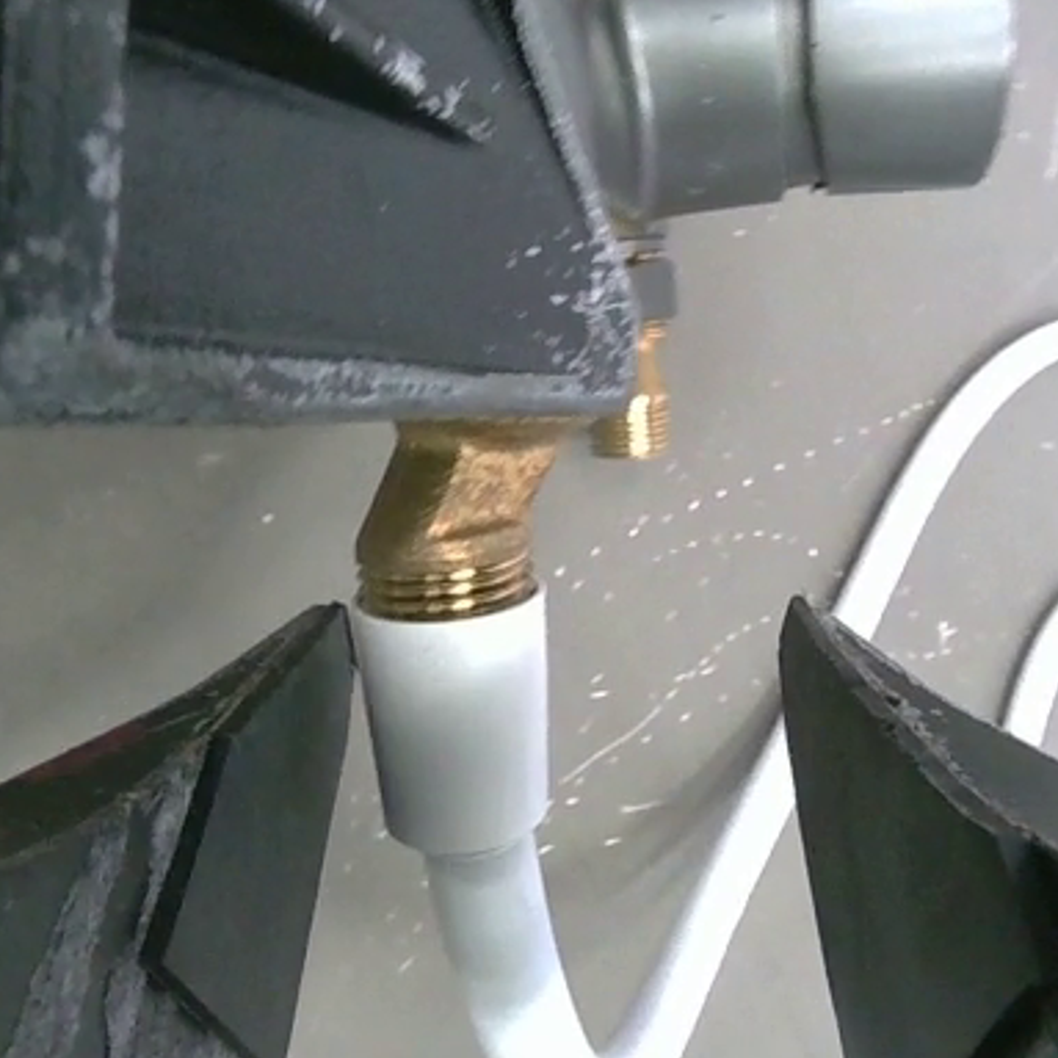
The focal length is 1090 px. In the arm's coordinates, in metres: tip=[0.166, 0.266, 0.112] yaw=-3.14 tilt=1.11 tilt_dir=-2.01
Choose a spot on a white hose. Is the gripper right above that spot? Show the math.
White hose: at (493, 904)
Going straight down, the gripper lands at: (258, 593)
Offset right in the picture: about -0.021 m, after correcting for the viewing angle (in raw pixels, the point is right of the landing spot)
Offset up in the picture: about -0.032 m
Picture right, in the arm's axes = (cos(yaw), sin(yaw)) = (cos(-3.14), sin(-3.14)) = (-1.000, -0.002)
Picture up, in the arm's axes = (-sin(yaw), cos(yaw)) = (0.002, -1.000)
Move = offset right * picture right + offset up * picture up = -0.021 * (-1.000, -0.002) + (-0.032) * (0.002, -1.000) = (0.021, 0.032) m
Goal = tip + move = (0.166, 0.266) + (0.021, 0.032) = (0.187, 0.298) m
Distance to move = sqrt(0.021^2 + 0.032^2) = 0.038 m
Lined up (within 0.02 m)? 0.038 >= 0.02, so no
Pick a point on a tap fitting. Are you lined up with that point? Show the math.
Tap fitting: at (443, 545)
Going straight down, the gripper lands at: (258, 593)
Offset right in the picture: about -0.034 m, after correcting for the viewing angle (in raw pixels, the point is right of the landing spot)
Offset up in the picture: about 0.009 m
Picture right, in the arm's axes = (cos(yaw), sin(yaw)) = (cos(-3.14), sin(-3.14)) = (-1.000, -0.002)
Picture up, in the arm's axes = (-sin(yaw), cos(yaw)) = (0.002, -1.000)
Move = offset right * picture right + offset up * picture up = -0.034 * (-1.000, -0.002) + 0.009 * (0.002, -1.000) = (0.034, -0.009) m
Goal = tip + move = (0.166, 0.266) + (0.034, -0.009) = (0.200, 0.257) m
Distance to move = sqrt(0.034^2 + (-0.009)^2) = 0.035 m
Lined up (within 0.02 m)? 0.035 >= 0.02, so no
